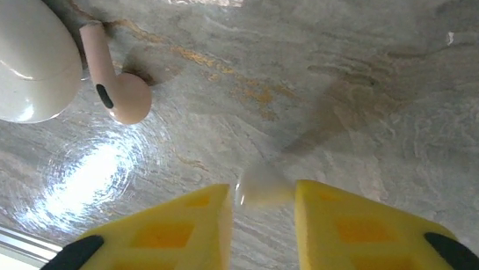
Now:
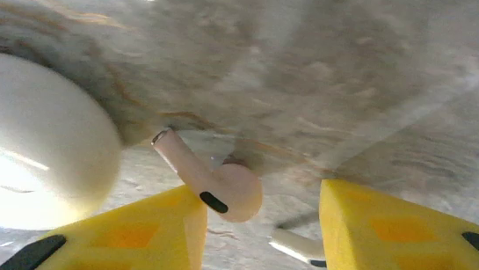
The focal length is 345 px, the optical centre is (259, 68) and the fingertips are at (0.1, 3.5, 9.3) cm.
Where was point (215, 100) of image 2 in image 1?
[137, 5]
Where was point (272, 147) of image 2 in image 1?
[196, 54]
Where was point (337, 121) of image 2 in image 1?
[240, 19]
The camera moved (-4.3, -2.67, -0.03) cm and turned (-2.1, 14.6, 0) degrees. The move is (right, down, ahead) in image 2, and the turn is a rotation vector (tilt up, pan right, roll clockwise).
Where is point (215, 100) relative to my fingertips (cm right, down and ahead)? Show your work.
Same point in image 1: (137, 5)
Lens distortion: small
With the camera's turn undone = (137, 5) rotated by (2.1, -14.6, 0) degrees = (24, -18)
Shift in x = 24 − 215 = -191 px
Pixels from centre = 24 − 259 = -235 px
Depth = (focal length × move right − pixels from centre × move ahead) ÷ shift = (345 × (-4.3) − (-235) × (-0.03)) ÷ (-191) = (-1483.5 − 7.05) ÷ (-191) = -1490.55 ÷ (-191) = 7.8 cm
Right of the camera = (x − centre x) × depth ÷ focal length = (215 − 259) × 7.8 ÷ 345 = -1.0 cm
Down from the camera = (y − centre y) × depth ÷ focal length = (100 − 68) × 7.8 ÷ 345 = 0.7 cm
From the fingertips = (right, down, depth) − fingertips = (-1.0, 0.7, 7.8) − (0.1, 3.5, 9.3) = (-1.1, -2.8, -1.5) cm
Between the fingers? no
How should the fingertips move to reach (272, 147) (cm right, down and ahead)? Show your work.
Same point in image 1: (196, 54)
Lens distortion: small
With the camera's turn undone = (196, 54) rotated by (2.1, -14.6, 0) degrees = (98, 40)
Shift in x = 98 − 272 = -174 px
Pixels from centre = 98 − 259 = -161 px
Depth = (focal length × move right − pixels from centre × move ahead) ÷ shift = (345 × (-4.3) − (-161) × (-0.03)) ÷ (-174) = (-1483.5 − 4.83) ÷ (-174) = -1488.33 ÷ (-174) = 8.6 cm
Right of the camera = (x − centre x) × depth ÷ focal length = (272 − 259) × 8.6 ÷ 345 = 0.3 cm
Down from the camera = (y − centre y) × depth ÷ focal length = (147 − 68) × 8.6 ÷ 345 = 2.0 cm
From the fingertips = (right, down, depth) − fingertips = (0.3, 2.0, 8.6) − (0.1, 3.5, 9.3) = (0.2, -1.5, -0.7) cm
Between the fingers? maybe
